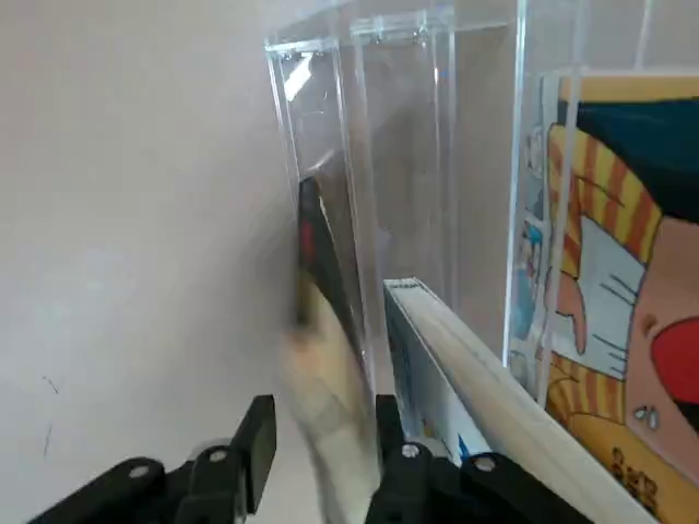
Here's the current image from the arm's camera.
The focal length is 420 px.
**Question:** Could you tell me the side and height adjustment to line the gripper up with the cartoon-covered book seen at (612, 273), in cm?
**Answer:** 8.0 cm right and 5.6 cm up

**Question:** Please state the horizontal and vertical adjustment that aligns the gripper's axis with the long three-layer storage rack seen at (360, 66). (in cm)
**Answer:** 1.5 cm right and 17.1 cm up

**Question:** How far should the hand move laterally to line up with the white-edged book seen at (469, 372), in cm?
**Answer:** 5.6 cm right

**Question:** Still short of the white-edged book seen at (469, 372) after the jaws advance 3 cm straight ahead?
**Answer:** no

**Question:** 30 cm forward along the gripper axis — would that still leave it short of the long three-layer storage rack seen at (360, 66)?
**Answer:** no

